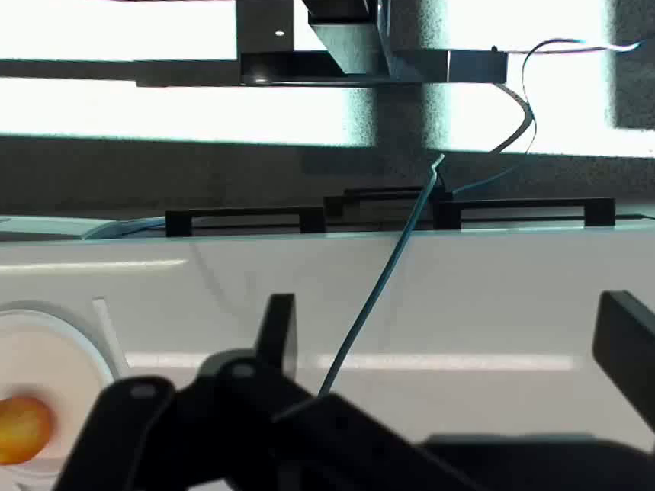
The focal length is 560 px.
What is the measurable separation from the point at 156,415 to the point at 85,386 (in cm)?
66.0

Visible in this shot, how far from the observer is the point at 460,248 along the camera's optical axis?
58.9 centimetres

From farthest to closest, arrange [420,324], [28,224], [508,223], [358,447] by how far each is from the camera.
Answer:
1. [28,224]
2. [508,223]
3. [420,324]
4. [358,447]

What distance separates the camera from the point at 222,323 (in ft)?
2.123

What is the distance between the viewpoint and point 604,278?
0.569m

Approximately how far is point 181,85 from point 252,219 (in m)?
0.837

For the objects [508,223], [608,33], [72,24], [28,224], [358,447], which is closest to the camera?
[358,447]

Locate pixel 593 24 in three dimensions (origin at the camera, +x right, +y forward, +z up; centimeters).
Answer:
(63.6, 132.3, 52.9)

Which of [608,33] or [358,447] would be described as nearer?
[358,447]

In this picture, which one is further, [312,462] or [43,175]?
[43,175]

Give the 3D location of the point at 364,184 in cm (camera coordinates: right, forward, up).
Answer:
(9.3, 141.3, 15.3)

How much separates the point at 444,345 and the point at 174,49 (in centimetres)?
114.9

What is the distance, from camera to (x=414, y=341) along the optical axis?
612 millimetres

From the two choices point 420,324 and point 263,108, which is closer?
point 420,324

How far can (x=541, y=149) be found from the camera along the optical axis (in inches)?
54.42

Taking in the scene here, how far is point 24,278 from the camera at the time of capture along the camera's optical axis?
26.78 inches

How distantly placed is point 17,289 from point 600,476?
28.66 inches

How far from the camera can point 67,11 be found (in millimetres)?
1455

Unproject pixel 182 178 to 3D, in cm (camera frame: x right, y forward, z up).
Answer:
(-38.0, 148.6, 17.5)

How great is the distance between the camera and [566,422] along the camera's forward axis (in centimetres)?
59.6

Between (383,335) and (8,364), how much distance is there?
46.6cm

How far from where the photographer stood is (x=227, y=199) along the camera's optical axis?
147.6 cm

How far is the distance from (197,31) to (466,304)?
1125mm
